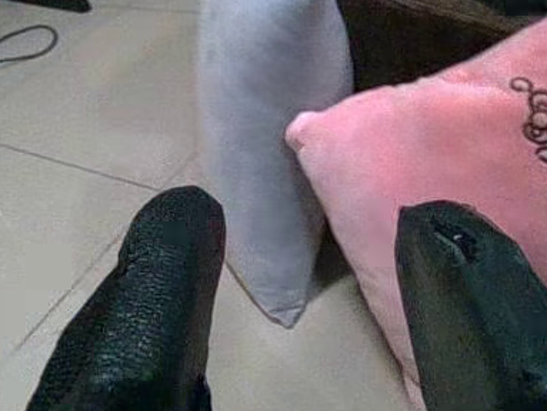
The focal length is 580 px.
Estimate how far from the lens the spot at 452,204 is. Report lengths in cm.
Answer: The camera is 9.3 cm from the spot at 452,204.
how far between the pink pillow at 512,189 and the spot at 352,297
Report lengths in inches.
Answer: Close to 13.5 in.
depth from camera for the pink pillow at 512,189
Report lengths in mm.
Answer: Its depth is about 395 mm.
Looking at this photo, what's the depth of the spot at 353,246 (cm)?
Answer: 50.0 cm.
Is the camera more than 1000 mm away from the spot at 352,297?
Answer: No.
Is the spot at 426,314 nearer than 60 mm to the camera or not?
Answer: No.
